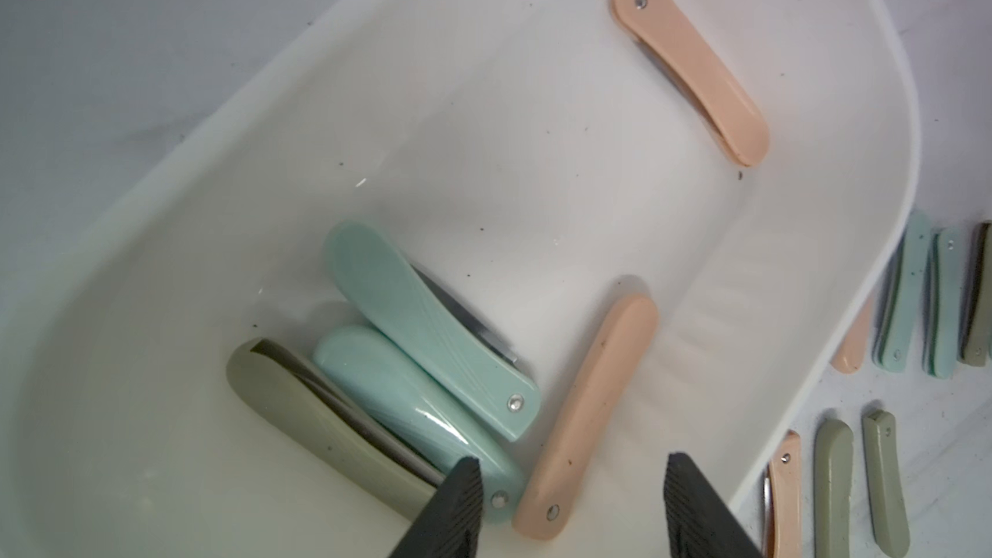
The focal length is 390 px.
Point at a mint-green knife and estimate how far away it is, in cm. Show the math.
Location: (377, 280)
Edges: (330, 232), (528, 427)
Span in pixels = √((528 - 330)² + (427 - 232)²) = 278 px
Actual span ≈ 9.8 cm
Distance = focal length × actual span / span in pixels = 390 × 9.8 / 278 = 13.7 cm
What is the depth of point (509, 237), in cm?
15.4
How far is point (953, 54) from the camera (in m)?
0.264
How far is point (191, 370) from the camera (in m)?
0.120
